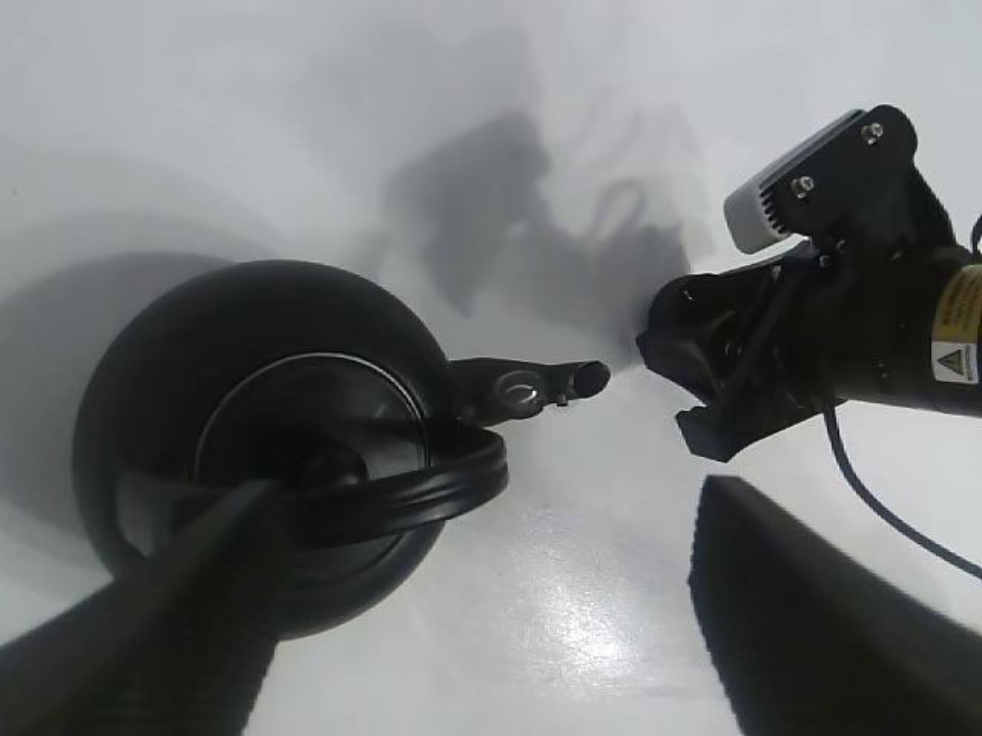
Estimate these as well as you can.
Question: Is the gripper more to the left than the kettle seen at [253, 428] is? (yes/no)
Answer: no

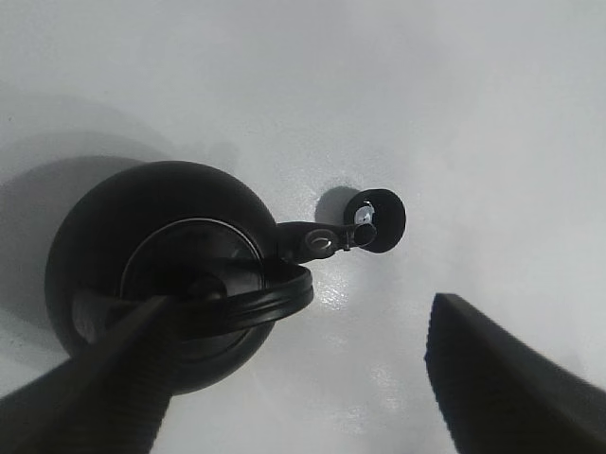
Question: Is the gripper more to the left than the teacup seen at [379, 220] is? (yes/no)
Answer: yes

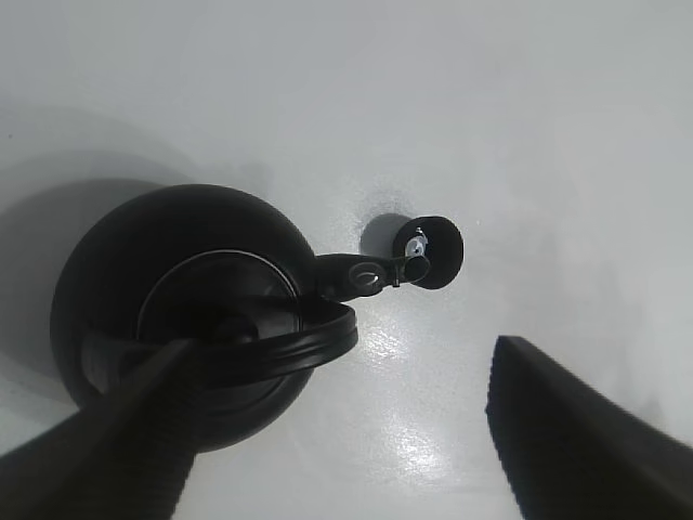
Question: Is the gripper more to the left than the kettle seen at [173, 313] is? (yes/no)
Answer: no

